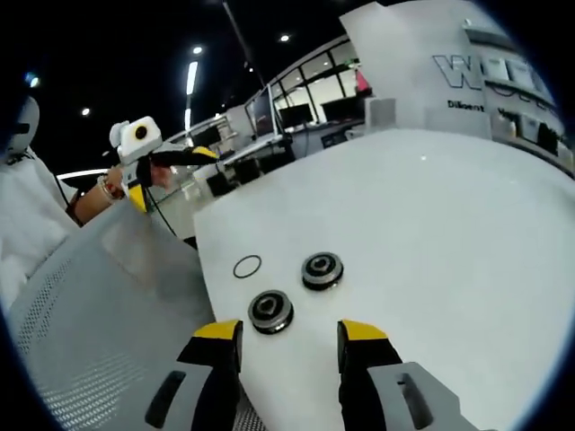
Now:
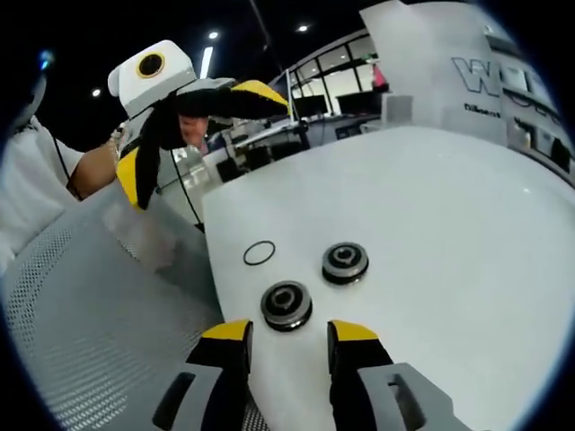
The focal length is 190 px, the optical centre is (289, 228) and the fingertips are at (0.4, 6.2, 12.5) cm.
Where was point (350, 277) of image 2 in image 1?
[327, 283]
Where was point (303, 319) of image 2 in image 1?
[286, 323]
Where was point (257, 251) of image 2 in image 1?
[245, 265]
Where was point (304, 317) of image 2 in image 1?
[286, 321]
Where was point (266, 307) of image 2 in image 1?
[253, 314]
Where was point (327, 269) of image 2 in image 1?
[306, 278]
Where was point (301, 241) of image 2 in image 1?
[284, 254]
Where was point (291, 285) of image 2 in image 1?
[274, 293]
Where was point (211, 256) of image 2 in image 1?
[204, 271]
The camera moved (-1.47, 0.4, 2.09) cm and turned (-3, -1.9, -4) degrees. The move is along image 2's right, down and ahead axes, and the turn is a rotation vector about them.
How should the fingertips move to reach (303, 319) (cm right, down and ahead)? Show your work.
In image 1: (286, 323)
Lens distortion: too large to triangulate
Estimated depth: about 13.4 cm
Right of the camera: about 1.0 cm
Down from the camera: about 7.0 cm
Offset = (right, down, depth) - fingertips = (1.0, 7.0, 13.4) - (0.4, 6.2, 12.5) = (0.6, 0.8, 0.9) cm
Would the fingertips close on that exact spot? maybe
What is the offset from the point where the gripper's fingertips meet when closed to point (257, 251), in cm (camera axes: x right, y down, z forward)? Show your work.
In image 1: (245, 265)
Lens distortion: small
Without the rotation = (245, 265) rotated by (3, 1.9, 4) degrees = (250, 252)
Disparity in x = 250 - 257 = -7 px, too small to triangulate
Estimated depth: about 24.1 cm
Right of the camera: about -4.2 cm
Down from the camera: about 3.0 cm
Offset = (right, down, depth) - fingertips = (-4.2, 3.0, 24.1) - (0.4, 6.2, 12.5) = (-4.6, -3.2, 11.6) cm
Would the fingertips close on that exact spot? no
